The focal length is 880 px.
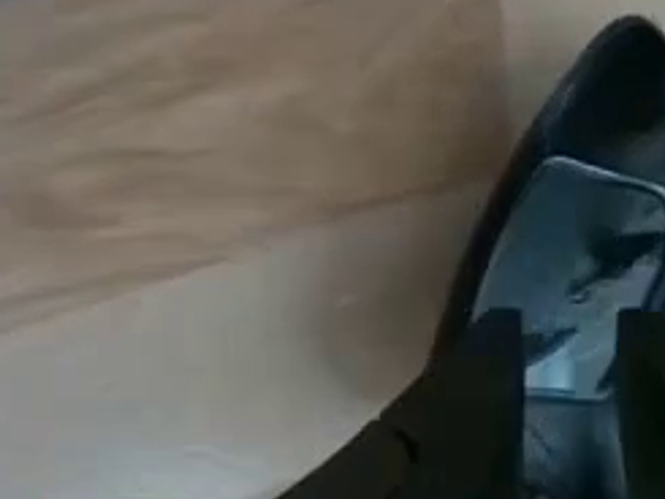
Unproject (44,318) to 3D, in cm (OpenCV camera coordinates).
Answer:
(-3.8, 0.9, 12.9)

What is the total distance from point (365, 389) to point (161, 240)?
0.149 feet

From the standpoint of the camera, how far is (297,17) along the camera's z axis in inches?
4.81

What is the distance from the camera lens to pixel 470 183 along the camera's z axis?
143 millimetres

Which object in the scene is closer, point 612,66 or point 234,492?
point 612,66

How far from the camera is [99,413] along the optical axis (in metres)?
0.138

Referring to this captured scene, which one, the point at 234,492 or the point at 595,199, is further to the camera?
the point at 234,492

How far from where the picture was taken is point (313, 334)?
14.5 cm

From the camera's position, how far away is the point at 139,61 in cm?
11.8

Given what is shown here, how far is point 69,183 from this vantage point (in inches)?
4.81

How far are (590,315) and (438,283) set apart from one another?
29 millimetres

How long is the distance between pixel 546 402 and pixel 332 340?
3.7cm

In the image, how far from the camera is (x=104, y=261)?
0.128 metres

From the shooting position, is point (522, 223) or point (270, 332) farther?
point (270, 332)

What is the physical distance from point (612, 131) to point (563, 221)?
0.014 meters

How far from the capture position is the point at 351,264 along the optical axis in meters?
0.142

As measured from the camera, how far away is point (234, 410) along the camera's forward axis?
0.479 feet

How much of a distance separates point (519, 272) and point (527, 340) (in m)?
0.011

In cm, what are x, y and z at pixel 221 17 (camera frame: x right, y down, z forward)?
(-1.4, -3.1, 11.9)

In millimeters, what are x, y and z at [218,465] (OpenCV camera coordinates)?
(-17, 35, 149)
